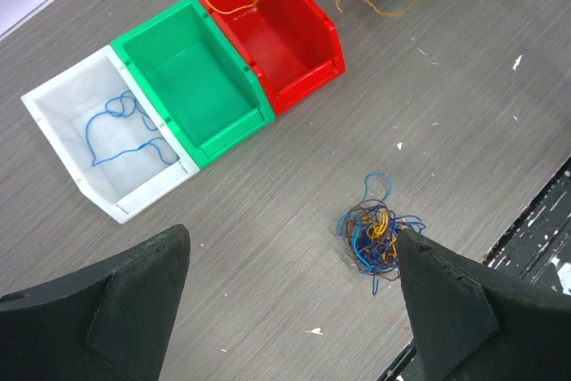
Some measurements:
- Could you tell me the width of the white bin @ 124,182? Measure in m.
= 0.119
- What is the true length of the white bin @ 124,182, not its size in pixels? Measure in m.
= 0.185
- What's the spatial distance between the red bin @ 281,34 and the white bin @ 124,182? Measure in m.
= 0.310
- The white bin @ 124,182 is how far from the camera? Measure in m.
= 0.473
